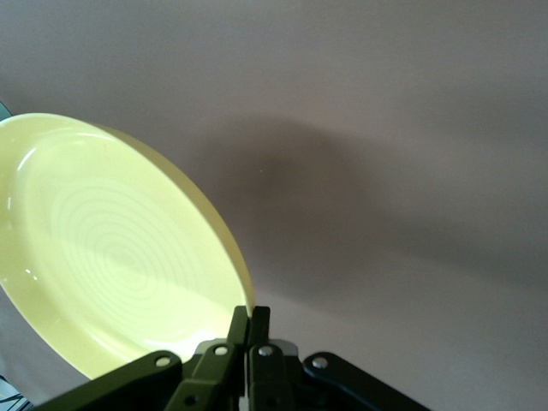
Distance of the spot at (296,369) from the lens?
Roughly 11.3 cm.
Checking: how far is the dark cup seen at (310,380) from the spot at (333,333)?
This photo doesn't show any dark cup.
how far is it the spot at (360,71) to the spot at (458,264)
It's about 18.0 cm.
